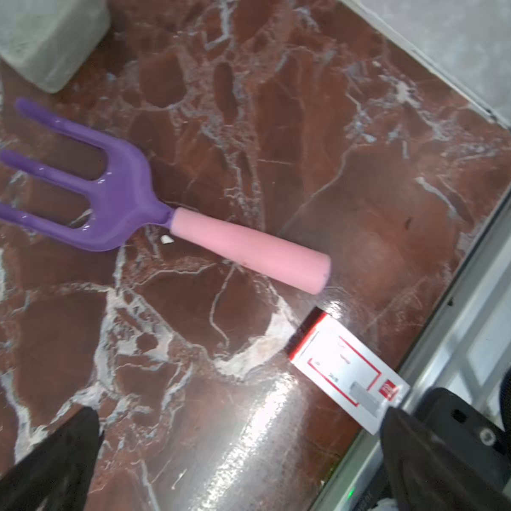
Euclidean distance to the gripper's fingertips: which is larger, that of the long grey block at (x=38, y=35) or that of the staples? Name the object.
the long grey block
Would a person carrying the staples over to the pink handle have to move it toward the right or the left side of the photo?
left
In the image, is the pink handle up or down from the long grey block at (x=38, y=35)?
down
